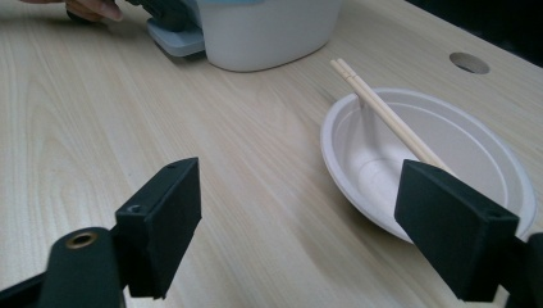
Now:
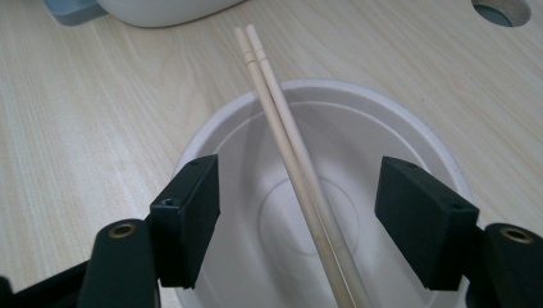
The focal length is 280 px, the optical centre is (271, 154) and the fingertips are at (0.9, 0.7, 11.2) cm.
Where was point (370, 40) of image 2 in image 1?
[394, 80]
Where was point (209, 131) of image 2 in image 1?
[332, 118]
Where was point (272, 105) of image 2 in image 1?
[373, 100]
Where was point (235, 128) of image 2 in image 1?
[343, 118]
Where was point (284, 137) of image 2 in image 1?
[391, 119]
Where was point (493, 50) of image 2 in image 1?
[474, 86]
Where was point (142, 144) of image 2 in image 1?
[258, 143]
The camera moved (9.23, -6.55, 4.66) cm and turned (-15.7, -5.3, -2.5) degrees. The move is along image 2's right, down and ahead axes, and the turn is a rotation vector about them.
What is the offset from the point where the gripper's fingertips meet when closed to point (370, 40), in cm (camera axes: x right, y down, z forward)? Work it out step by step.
Match in image 1: (394, 80)
Lens distortion: small
Without the rotation = (394, 80) rotated by (15.7, 5.3, 2.5) degrees = (450, -10)
Disparity in x = 450 - 370 = 80 px
Pixels from centre = 450 - 271 = 179 px
Depth = (focal length * move right - pixels from centre * move ahead) / disparity = (280 * 9.23 - 179 * 4.66) / 80 = (2584.4 - 834.14) / 80 = 1750.26 / 80 = 21.9 cm
Right of the camera = (x - centre x) * depth / focal length = (370 - 271) * 21.9 / 280 = 7.7 cm
Down from the camera = (y - centre y) * depth / focal length = (40 - 154) * 21.9 / 280 = -8.9 cm
From the fingertips = (right, down, depth) - fingertips = (7.7, -8.9, 21.9) - (0.9, 0.7, 11.2) = (6.8, -9.6, 10.7) cm
Between the fingers? no
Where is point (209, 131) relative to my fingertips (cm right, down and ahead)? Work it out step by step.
Match in image 1: (332, 118)
Lens distortion: small
Without the rotation = (332, 118) rotated by (15.7, 5.3, 2.5) degrees = (369, 37)
Disparity in x = 369 - 209 = 160 px
Pixels from centre = 369 - 271 = 98 px
Depth = (focal length * move right - pixels from centre * move ahead) / disparity = (280 * 9.23 - 98 * 4.66) / 160 = (2584.4 - 456.68) / 160 = 2127.72 / 160 = 13.3 cm
Right of the camera = (x - centre x) * depth / focal length = (209 - 271) * 13.3 / 280 = -2.9 cm
Down from the camera = (y - centre y) * depth / focal length = (131 - 154) * 13.3 / 280 = -1.1 cm
From the fingertips = (right, down, depth) - fingertips = (-2.9, -1.1, 13.3) - (0.9, 0.7, 11.2) = (-3.8, -1.8, 2.1) cm
Between the fingers? no
